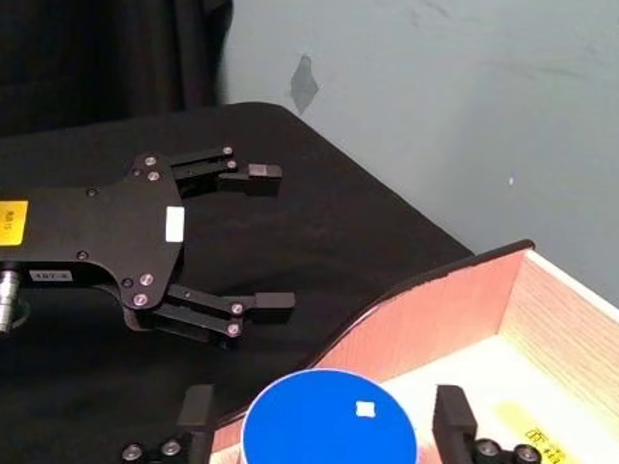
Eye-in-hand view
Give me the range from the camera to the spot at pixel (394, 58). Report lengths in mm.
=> 533 millimetres
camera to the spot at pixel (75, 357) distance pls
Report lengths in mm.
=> 367 millimetres
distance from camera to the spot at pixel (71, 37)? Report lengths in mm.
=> 788 millimetres
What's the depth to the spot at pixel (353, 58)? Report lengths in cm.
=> 59.1 centimetres
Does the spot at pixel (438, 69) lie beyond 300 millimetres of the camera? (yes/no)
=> Yes
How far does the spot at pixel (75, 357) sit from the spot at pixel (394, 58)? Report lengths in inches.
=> 15.1 inches
